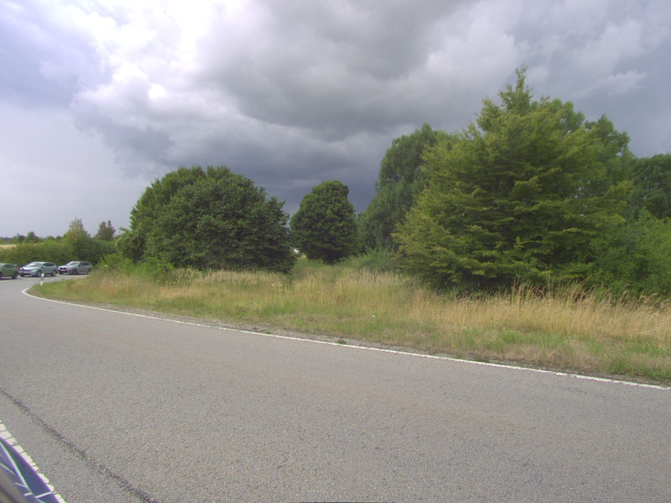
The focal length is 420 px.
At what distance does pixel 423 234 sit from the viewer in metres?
13.8

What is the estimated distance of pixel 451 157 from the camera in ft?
43.3

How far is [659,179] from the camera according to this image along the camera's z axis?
1305 inches

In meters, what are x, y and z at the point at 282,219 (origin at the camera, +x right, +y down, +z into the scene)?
(-3.49, -2.04, 27.56)

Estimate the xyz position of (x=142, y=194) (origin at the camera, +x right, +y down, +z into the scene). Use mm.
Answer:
(-15703, -4521, 34296)

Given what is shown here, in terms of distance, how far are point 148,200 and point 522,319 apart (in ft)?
107

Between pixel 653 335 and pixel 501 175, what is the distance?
7615 mm

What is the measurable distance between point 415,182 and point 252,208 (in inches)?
382

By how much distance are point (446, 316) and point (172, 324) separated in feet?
20.6

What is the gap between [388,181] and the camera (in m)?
26.9

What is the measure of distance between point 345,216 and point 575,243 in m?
38.0

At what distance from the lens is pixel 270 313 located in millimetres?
10910

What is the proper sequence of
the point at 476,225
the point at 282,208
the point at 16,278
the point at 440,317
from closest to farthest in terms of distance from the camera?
the point at 440,317, the point at 476,225, the point at 282,208, the point at 16,278

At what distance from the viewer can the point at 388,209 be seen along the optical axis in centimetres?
2478

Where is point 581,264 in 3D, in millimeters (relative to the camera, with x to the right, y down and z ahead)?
(6772, 348, 11430)

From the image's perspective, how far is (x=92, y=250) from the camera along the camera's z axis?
6503cm

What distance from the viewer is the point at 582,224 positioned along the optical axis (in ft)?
39.9

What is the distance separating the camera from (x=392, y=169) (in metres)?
25.4

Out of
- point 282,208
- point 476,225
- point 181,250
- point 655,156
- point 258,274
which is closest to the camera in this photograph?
point 476,225

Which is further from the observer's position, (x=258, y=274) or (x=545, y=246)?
(x=258, y=274)

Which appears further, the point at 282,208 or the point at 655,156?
the point at 655,156

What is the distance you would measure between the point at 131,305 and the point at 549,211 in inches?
549

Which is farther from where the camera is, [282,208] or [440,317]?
[282,208]
